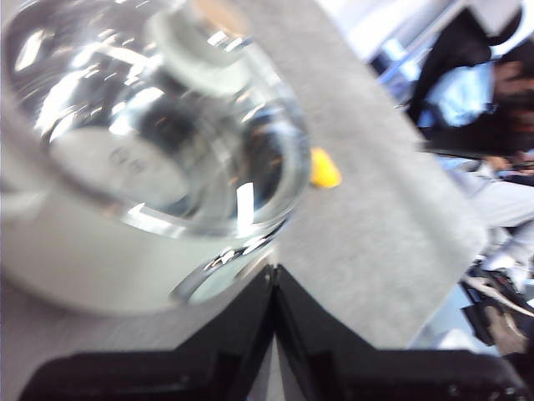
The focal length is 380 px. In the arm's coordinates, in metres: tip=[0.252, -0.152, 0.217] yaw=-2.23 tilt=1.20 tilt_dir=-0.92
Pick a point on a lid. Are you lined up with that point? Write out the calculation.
Lid: pixel (162, 116)
Going straight down, the gripper lands: below the picture
Error right in the picture ~ -0.039 m
Error up in the picture ~ 0.246 m
Picture right, in the arm's axes = (cos(yaw), sin(yaw)) = (cos(-2.23), sin(-2.23)) = (-0.612, -0.790)
Picture up, in the arm's axes = (-sin(yaw), cos(yaw)) = (0.790, -0.612)
Move = error right * picture right + error up * picture up = -0.039 * (-0.612, -0.790) + 0.246 * (0.790, -0.612) = (0.218, -0.120) m
Goal = tip + move = (0.252, -0.152) + (0.218, -0.120) = (0.470, -0.272) m
Length of the move = sqrt(0.218**2 + (-0.120)**2) = 0.249 m
Lined up (within 0.02 m)? 0.249 >= 0.02, so no
